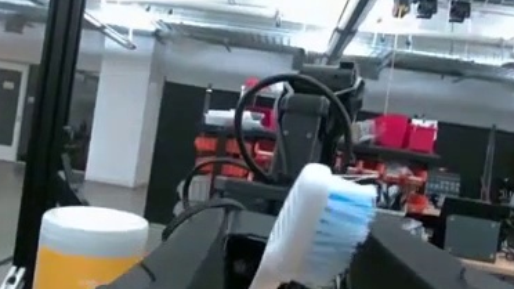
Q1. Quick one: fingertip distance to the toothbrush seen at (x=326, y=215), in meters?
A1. 0.018 m

